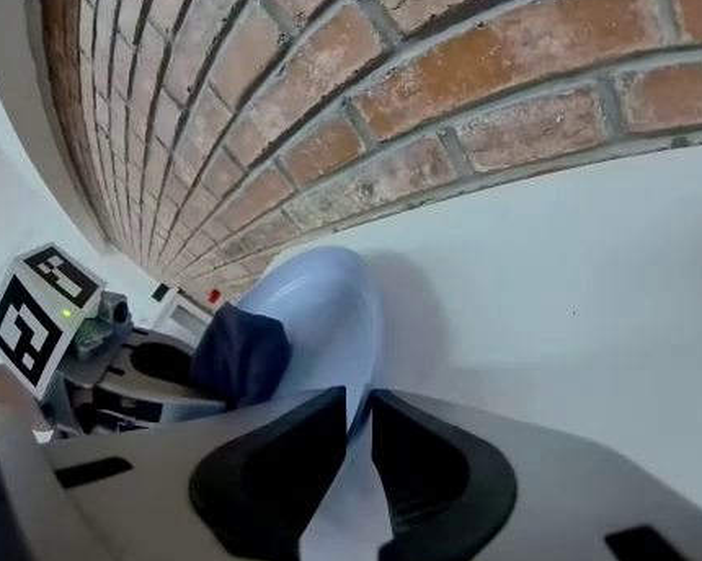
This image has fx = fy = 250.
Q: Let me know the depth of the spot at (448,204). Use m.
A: 0.213
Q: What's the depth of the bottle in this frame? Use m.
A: Not in the image.
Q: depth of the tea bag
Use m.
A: No tea bag visible.
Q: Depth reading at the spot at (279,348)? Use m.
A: 0.195
